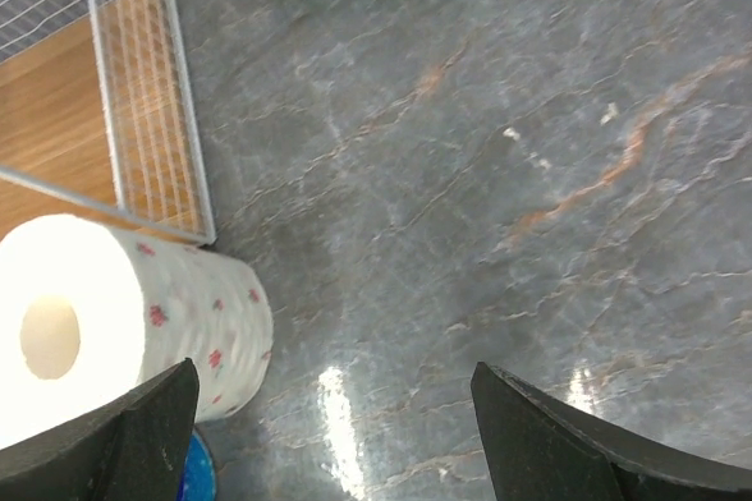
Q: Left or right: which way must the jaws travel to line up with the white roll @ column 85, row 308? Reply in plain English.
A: With the gripper as reference, the white roll @ column 85, row 308 sits to the left.
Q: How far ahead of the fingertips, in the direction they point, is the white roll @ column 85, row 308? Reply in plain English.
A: Depth-wise, along the approach, the white roll @ column 85, row 308 lies in front of the fingers by 2.2 inches.
